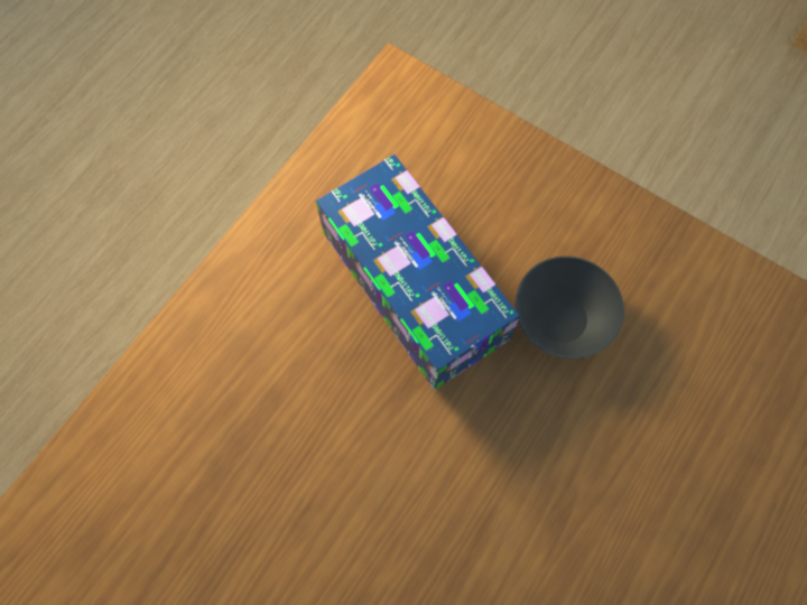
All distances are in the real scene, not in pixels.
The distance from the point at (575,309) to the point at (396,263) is 21 cm.
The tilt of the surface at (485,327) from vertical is 89°.
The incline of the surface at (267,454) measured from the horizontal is 0°.
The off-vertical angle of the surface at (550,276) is 37°.
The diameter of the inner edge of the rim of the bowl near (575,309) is 11 cm.
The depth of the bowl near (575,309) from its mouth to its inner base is 4 cm.
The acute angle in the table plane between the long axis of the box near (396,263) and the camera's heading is 34°.
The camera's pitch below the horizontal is 70°.
